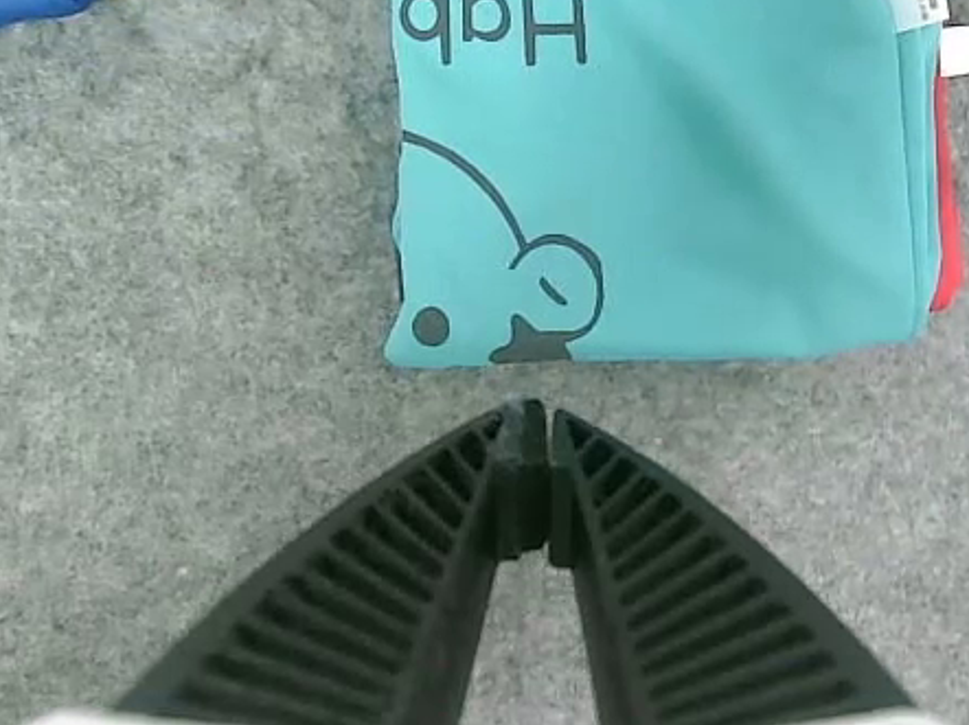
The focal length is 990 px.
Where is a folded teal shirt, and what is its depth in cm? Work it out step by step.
Pixel: (658, 73)
Endpoints: (395, 55), (941, 55)
Apparent size = 941 - 395 = 546 px
True size ~ 14.2 cm
Depth = focal length * true size / apparent size = 990 * 14.2 / 546 = 25.7 cm
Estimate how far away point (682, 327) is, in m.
0.264
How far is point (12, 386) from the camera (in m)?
0.262
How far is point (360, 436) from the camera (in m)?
0.279
